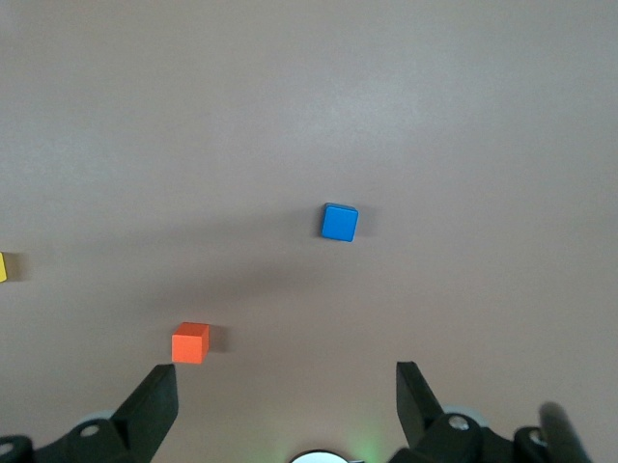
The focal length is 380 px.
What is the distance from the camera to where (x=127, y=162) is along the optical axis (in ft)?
1.994

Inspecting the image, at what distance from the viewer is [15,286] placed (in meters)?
0.651

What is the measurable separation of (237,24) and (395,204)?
37.4 centimetres

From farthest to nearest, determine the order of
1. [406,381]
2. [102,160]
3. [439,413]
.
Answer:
1. [102,160]
2. [406,381]
3. [439,413]

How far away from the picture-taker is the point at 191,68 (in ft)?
1.899

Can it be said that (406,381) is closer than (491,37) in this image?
Yes

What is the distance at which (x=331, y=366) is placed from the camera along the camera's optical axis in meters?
0.680

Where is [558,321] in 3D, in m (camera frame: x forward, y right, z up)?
(0.661, 0.442, -0.159)

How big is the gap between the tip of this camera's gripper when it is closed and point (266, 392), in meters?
0.582

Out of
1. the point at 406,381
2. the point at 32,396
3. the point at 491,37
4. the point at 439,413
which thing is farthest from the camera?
the point at 32,396

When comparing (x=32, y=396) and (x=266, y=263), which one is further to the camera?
(x=32, y=396)

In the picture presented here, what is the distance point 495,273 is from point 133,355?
2.174 feet

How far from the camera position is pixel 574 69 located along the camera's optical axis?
0.577 metres

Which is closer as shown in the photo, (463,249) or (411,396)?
(411,396)

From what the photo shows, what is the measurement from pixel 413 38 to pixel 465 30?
8.0 centimetres

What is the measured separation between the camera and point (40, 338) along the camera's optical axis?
26.42 inches

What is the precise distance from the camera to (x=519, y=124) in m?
0.594

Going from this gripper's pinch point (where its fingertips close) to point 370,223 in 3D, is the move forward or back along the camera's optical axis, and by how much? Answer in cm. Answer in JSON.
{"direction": "forward", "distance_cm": 46.4}

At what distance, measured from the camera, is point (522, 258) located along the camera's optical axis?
0.638 metres

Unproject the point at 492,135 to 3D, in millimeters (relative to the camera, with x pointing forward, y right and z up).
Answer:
(598, 292, 157)

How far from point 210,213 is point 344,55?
331 mm

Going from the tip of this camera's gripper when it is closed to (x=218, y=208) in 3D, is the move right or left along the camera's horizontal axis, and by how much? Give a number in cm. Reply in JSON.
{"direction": "left", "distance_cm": 14.4}

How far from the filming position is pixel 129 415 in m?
0.113

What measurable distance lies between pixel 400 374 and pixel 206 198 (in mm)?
523

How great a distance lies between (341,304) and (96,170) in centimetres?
46.9

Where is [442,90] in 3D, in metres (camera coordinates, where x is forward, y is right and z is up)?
(0.584, 0.206, 0.225)

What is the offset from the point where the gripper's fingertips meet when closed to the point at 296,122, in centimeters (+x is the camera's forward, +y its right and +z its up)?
(43.2, -1.2, 23.5)
